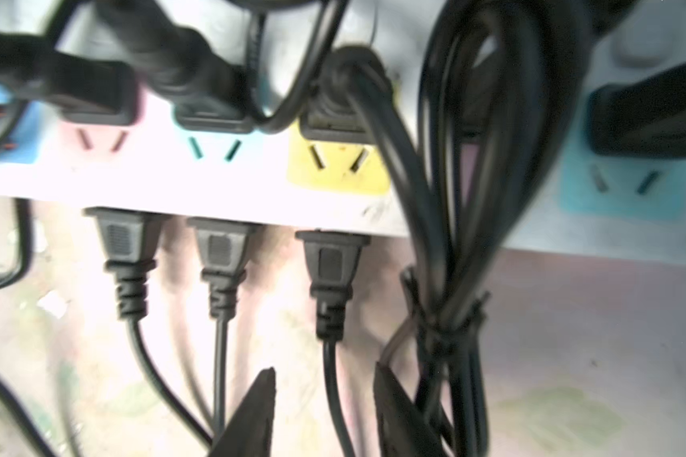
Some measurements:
hand lateral shift for the black plug at <331, 249> - Right 0.5 cm
the black plug at <331, 249> up/down offset (gripper frame) - Up 3.5 cm
the black plug at <331, 249> forward separation from the fingertips along the approach axis - 2.3 cm
